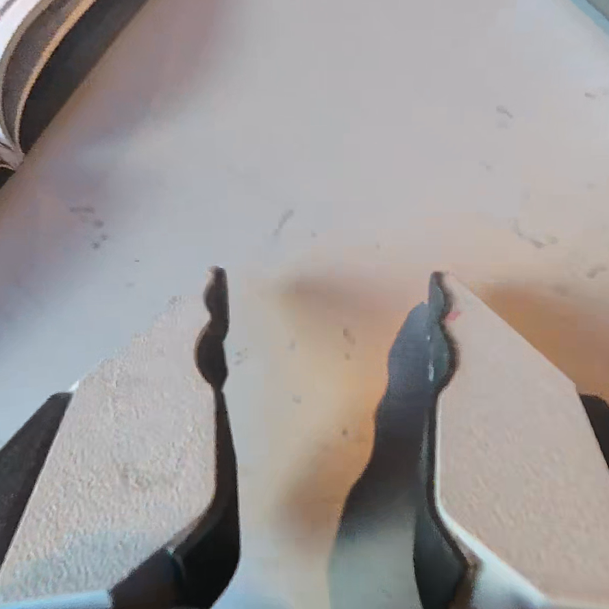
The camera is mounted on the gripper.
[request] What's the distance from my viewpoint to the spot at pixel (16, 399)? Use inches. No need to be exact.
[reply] 6 inches
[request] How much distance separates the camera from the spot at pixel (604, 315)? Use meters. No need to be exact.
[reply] 0.16 meters
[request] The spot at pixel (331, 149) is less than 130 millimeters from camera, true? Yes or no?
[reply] No
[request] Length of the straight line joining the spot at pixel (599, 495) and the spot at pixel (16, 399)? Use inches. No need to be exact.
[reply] 6 inches
